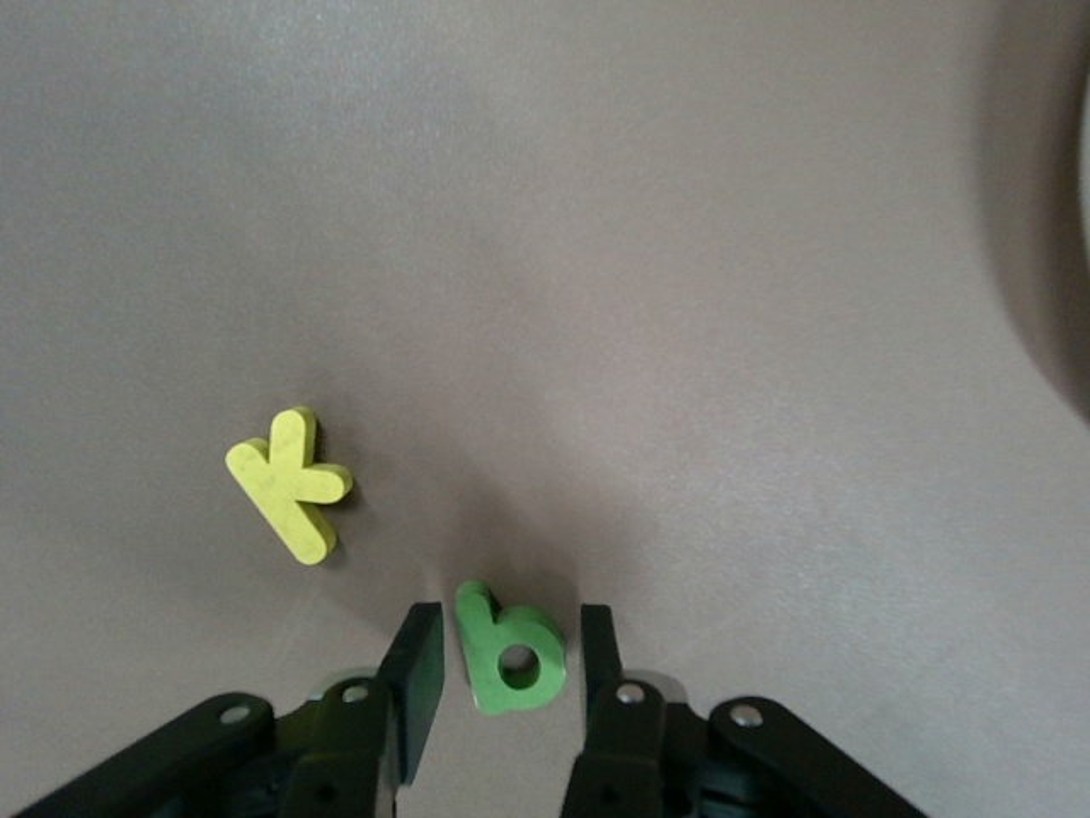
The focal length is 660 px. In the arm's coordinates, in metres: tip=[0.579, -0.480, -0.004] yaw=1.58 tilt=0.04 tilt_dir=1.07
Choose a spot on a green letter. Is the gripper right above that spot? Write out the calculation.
Green letter: pixel (506, 651)
Going straight down, the gripper lands at: (509, 666)
Gap right in the picture ≈ 0.000 m
Gap up in the picture ≈ 0.003 m
Picture right, in the arm's axes = (cos(yaw), sin(yaw)) = (cos(1.58), sin(1.58)) = (-0.009, 1.000)
Picture up, in the arm's axes = (-sin(yaw), cos(yaw)) = (-1.000, -0.009)
Move = gap right × picture right + gap up × picture up = 0.000 × (-0.009, 1.000) + 0.003 × (-1.000, -0.009) = (-0.003, 0.000) m
New position = tip + move = (0.579, -0.480) + (-0.003, 0.000) = (0.576, -0.480) m
Distance to move = √((-0.003)² + 0.000²) = 0.003 m
Lined up (within 0.02 m)? 0.003 < 0.02, so yes
